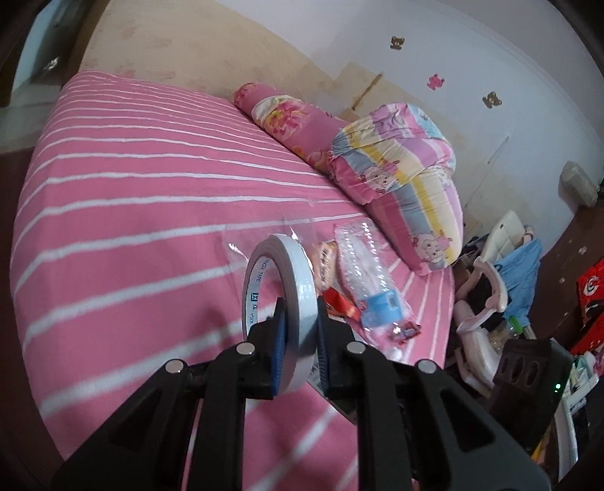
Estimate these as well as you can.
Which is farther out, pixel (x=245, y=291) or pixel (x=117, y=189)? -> pixel (x=117, y=189)
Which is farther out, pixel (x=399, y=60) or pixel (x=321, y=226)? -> pixel (x=399, y=60)
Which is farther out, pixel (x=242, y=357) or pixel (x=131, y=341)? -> pixel (x=131, y=341)
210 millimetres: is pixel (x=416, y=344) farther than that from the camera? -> yes
